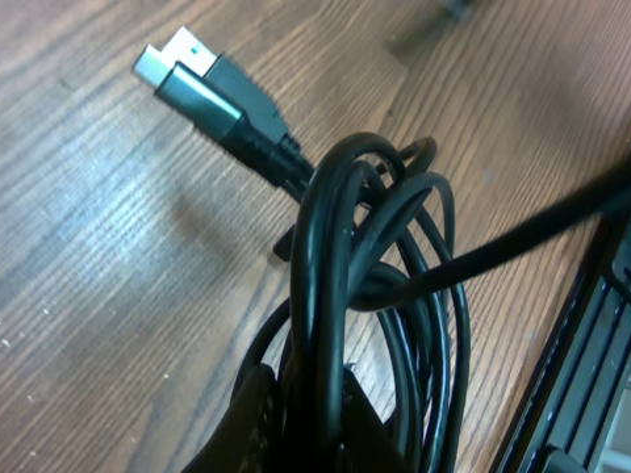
> What's the distance from my viewpoint to pixel (320, 21)?
about 27.8cm
> Depth of pixel (559, 444) from the viewer?
about 27.9cm
> how far away is pixel (281, 209) from the camera in this shot
about 25.1cm
> Could you figure out which of pixel (178, 337) and pixel (341, 93) is farther away?
pixel (341, 93)
